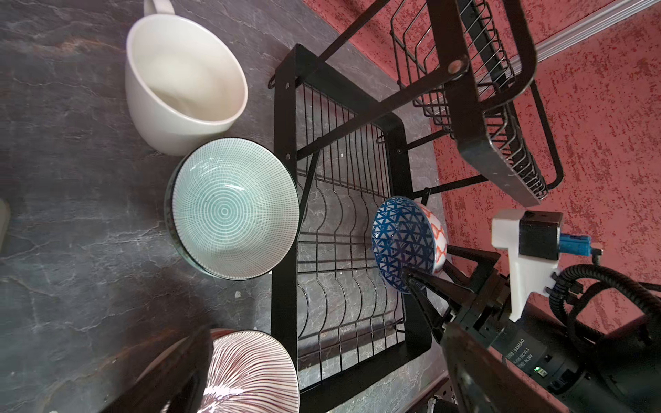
Does hugging the right side of the frame give more or less clearance from the mug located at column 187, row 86 than hugging the left side?
More.
Someone sharing the camera's viewpoint is told to glance toward the mug. With 12 o'clock straight ahead, should they glance nearer 9 o'clock or 3 o'clock?
9 o'clock.
